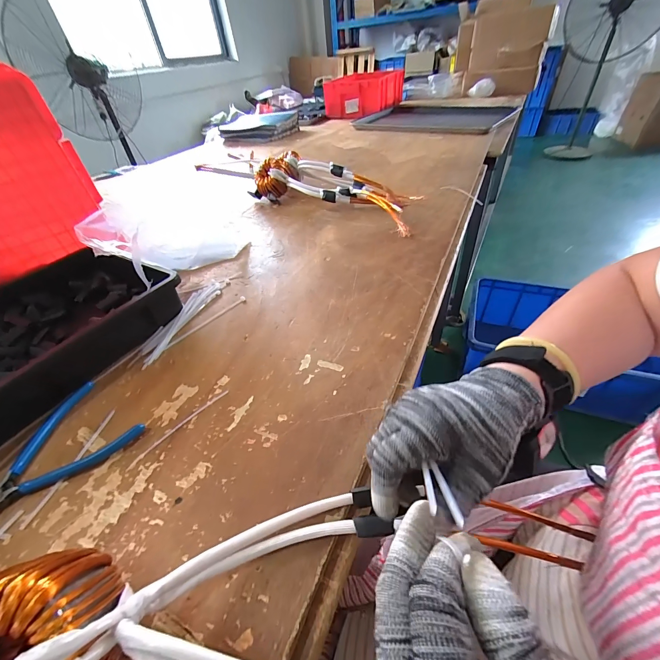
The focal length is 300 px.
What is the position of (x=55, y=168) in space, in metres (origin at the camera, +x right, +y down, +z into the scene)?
(-0.409, -0.241, 0.451)

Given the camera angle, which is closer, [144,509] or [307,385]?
[144,509]

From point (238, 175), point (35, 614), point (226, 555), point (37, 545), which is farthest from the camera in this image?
point (238, 175)

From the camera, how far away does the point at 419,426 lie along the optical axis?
0.206m

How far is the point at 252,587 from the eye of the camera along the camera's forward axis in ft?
0.708

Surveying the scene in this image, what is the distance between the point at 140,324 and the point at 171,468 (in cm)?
21.5

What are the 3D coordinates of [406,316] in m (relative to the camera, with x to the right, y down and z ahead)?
(0.102, -0.018, 0.403)

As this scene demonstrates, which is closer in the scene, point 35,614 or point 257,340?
point 35,614

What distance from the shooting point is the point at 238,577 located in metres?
0.221

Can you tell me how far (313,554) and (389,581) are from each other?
101mm

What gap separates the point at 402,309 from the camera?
0.414m

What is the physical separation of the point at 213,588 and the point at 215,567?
0.020m

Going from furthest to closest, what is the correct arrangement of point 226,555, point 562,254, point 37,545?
point 562,254, point 37,545, point 226,555

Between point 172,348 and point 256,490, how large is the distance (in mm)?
231

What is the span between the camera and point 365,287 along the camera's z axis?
18.11 inches

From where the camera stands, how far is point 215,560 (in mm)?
214

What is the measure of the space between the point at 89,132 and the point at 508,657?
8.736 ft

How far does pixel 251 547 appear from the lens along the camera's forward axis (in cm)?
22.4

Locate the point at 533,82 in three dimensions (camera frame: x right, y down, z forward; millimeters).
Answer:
(977, -1190, 1450)

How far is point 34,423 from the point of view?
13.13 inches

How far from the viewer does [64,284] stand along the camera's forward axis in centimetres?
49.5

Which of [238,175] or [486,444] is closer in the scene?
[486,444]

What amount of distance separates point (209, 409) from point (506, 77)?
2040 mm
